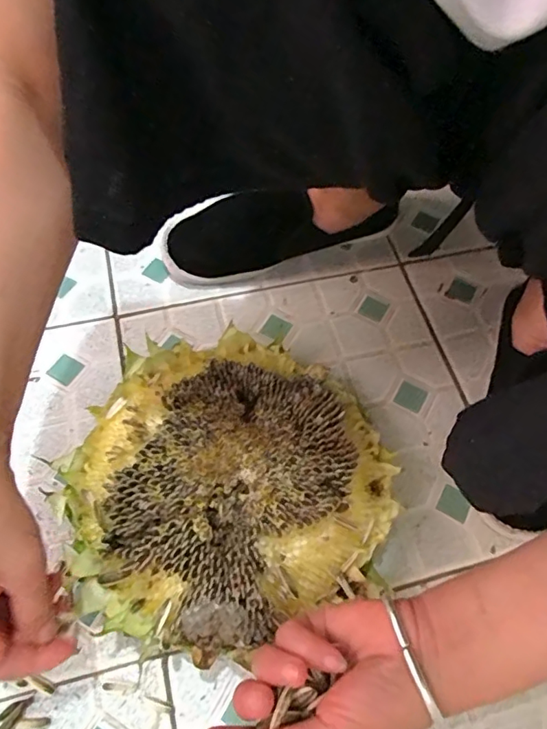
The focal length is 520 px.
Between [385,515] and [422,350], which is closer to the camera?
[385,515]

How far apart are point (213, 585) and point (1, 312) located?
0.694 ft

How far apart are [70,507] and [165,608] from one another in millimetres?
102

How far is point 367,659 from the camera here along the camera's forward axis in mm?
272

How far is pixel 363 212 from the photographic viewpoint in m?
0.483

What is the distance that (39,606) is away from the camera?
301mm

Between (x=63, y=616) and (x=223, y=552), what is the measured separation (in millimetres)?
106

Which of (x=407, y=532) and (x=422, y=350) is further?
(x=422, y=350)

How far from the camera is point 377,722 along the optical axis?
0.256m

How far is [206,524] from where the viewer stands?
349 millimetres

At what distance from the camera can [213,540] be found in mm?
346

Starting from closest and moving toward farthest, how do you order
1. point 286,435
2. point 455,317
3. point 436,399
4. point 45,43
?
1. point 45,43
2. point 286,435
3. point 436,399
4. point 455,317

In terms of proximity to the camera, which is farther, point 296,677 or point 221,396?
point 221,396

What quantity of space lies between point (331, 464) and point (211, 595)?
0.120 metres

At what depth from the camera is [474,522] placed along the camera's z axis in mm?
425

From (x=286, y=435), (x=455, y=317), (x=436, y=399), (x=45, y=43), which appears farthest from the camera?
(x=455, y=317)

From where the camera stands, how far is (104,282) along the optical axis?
20.40 inches

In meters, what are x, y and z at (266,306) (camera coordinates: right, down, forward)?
(-0.007, -0.058, 0.517)

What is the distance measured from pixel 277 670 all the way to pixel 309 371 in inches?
9.37

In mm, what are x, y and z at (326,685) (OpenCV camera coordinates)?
(29, 177, 285)

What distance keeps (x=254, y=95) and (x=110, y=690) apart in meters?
0.383

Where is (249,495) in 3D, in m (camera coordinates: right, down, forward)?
(-0.017, 0.092, 0.366)

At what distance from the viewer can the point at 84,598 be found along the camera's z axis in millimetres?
361
